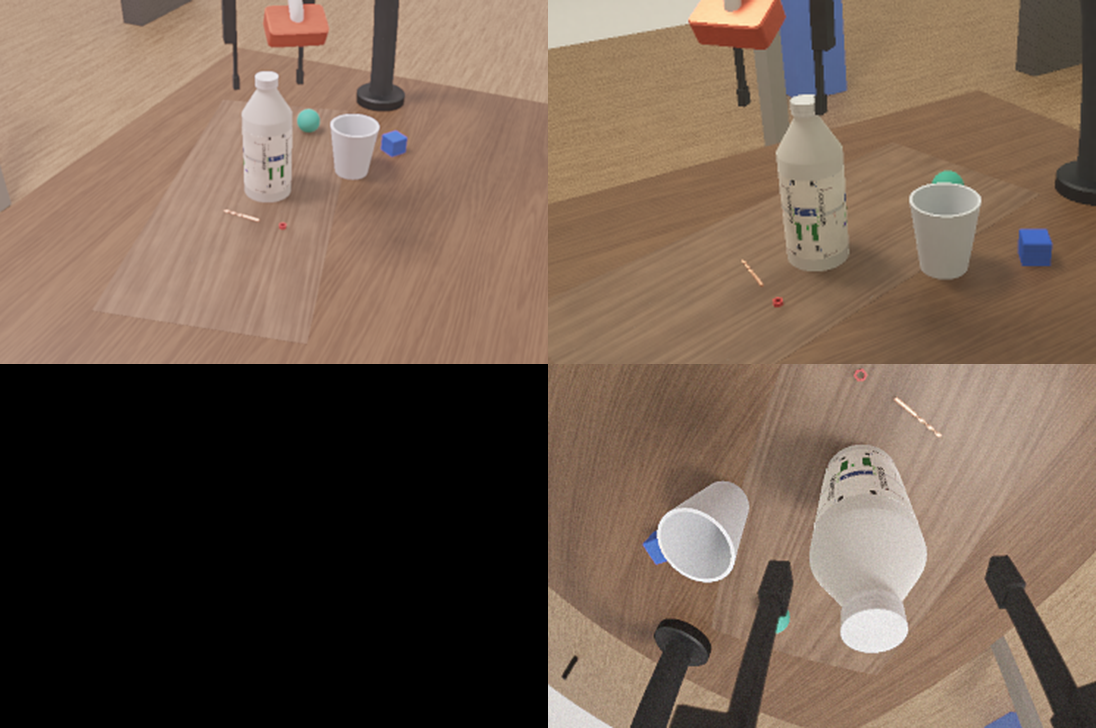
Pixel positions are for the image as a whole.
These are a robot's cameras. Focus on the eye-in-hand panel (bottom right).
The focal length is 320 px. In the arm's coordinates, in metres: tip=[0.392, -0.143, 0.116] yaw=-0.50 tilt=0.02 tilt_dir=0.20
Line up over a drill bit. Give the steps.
Drill bit: at (914, 414)
Going straight down, the gripper lands at: (868, 440)
Gap right in the picture ~ 0.041 m
Gap up in the picture ~ 0.026 m
Picture right, in the arm's axes = (cos(yaw), sin(yaw)) = (cos(-0.50), sin(-0.50)) = (0.878, -0.479)
Picture up, in the arm's axes = (-sin(yaw), cos(yaw)) = (0.479, 0.878)
Move = gap right * picture right + gap up * picture up = 0.041 * (0.878, -0.479) + 0.026 * (0.479, 0.878) = (0.048, 0.003) m
Target = tip + move = (0.392, -0.143) + (0.048, 0.003) = (0.440, -0.140) m
Length of the move = sqrt(0.048**2 + 0.003**2) = 0.048 m
Lined up before the move (within 0.02 m)? 0.048 >= 0.02, so no
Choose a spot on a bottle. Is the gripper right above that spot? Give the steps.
Bottle: at (867, 546)
Going straight down, the gripper lands at: (868, 440)
Gap right in the picture ~ -0.007 m
Gap up in the picture ~ -0.015 m
Picture right, in the arm's axes = (cos(yaw), sin(yaw)) = (cos(-0.50), sin(-0.50)) = (0.878, -0.479)
Picture up, in the arm's axes = (-sin(yaw), cos(yaw)) = (0.479, 0.878)
Move = gap right * picture right + gap up * picture up = -0.007 * (0.878, -0.479) + (-0.015) * (0.479, 0.878) = (-0.013, -0.010) m
Target = tip + move = (0.392, -0.143) + (-0.013, -0.010) = (0.379, -0.153) m
Length of the move = sqrt((-0.013)**2 + (-0.010)**2) = 0.016 m
Lined up (within 0.02 m)? 0.016 < 0.02, so yes
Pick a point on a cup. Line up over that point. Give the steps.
Cup: at (699, 536)
Going straight down, the gripper lands at: (868, 440)
Gap right in the picture ~ -0.161 m
Gap up in the picture ~ -0.077 m
Picture right, in the arm's axes = (cos(yaw), sin(yaw)) = (cos(-0.50), sin(-0.50)) = (0.878, -0.479)
Picture up, in the arm's axes = (-sin(yaw), cos(yaw)) = (0.479, 0.878)
Move = gap right * picture right + gap up * picture up = -0.161 * (0.878, -0.479) + (-0.077) * (0.479, 0.878) = (-0.178, 0.010) m
Target = tip + move = (0.392, -0.143) + (-0.178, 0.010) = (0.214, -0.133) m
Length of the move = sqrt((-0.178)**2 + 0.010**2) = 0.178 m
Lined up before the move (within 0.02 m)? 0.178 >= 0.02, so no
